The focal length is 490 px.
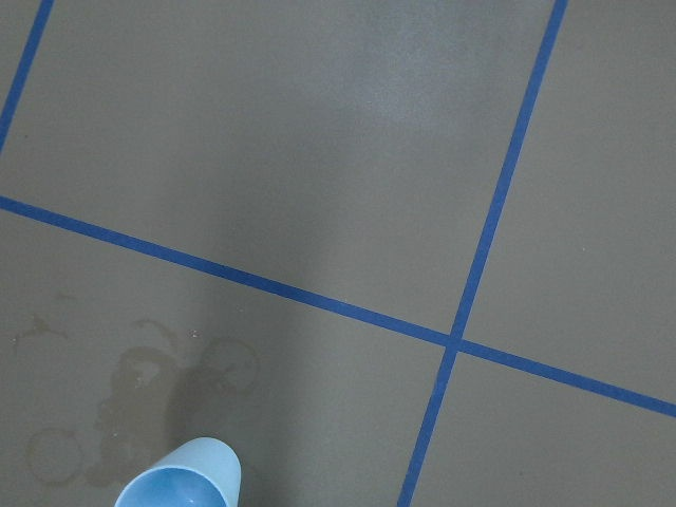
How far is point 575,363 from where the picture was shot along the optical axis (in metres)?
0.389

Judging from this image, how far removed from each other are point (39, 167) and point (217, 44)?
0.173 m

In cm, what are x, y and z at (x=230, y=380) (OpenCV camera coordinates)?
(-8.5, 10.3, 38.7)

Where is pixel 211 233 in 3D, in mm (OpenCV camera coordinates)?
(-101, -14, 389)

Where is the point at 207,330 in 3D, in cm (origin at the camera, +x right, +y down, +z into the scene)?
(-10.4, 6.2, 38.8)

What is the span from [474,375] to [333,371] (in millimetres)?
113

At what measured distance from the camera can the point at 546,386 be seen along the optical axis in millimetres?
389

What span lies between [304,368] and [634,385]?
0.264 metres

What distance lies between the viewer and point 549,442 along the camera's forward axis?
38.8 centimetres

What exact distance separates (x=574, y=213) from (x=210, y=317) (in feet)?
0.992

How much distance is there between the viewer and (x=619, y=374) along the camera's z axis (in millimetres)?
390

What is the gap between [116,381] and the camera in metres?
0.386

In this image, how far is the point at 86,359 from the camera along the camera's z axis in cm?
38.6

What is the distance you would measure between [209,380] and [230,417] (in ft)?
0.111

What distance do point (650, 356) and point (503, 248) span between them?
0.147 m

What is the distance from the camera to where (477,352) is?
1.276 ft

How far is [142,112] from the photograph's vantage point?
39.0cm

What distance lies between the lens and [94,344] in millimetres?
387
